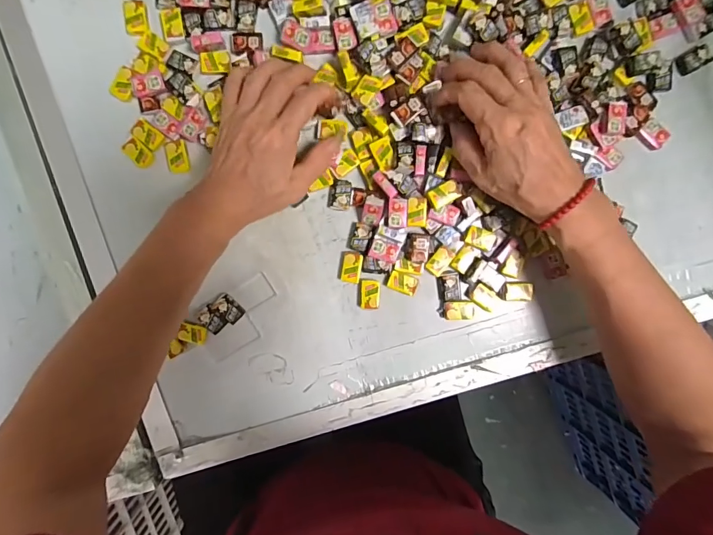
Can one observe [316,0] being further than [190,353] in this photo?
No

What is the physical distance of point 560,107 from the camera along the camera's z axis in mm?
355

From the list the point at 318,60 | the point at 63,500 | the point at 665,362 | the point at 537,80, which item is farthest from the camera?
the point at 318,60

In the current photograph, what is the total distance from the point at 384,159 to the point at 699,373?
274 mm

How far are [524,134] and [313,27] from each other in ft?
0.645

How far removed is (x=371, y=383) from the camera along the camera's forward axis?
1.261 feet

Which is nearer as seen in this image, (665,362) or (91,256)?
(665,362)

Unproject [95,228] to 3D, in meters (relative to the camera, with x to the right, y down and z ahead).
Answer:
(-0.239, -0.036, 0.369)

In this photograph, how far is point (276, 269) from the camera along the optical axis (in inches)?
14.69

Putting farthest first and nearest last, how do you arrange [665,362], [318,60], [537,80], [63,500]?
1. [318,60]
2. [537,80]
3. [665,362]
4. [63,500]

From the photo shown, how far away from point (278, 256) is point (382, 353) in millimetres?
132

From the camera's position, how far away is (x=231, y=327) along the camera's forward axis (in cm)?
37.3

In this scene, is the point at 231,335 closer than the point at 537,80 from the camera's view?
No

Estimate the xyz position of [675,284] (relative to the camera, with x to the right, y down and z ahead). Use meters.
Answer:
(0.298, 0.016, 0.384)

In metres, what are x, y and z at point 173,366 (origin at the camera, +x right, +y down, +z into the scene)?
(-0.170, 0.092, 0.375)

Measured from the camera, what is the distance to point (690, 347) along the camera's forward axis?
0.282 metres

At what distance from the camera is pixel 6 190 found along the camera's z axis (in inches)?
14.37

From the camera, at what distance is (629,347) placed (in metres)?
0.299

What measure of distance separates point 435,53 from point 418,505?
37.1 centimetres

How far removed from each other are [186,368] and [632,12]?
20.18 inches

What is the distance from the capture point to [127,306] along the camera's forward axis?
26.1 centimetres

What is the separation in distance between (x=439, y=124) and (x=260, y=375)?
0.906 ft

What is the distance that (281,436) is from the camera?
386 millimetres
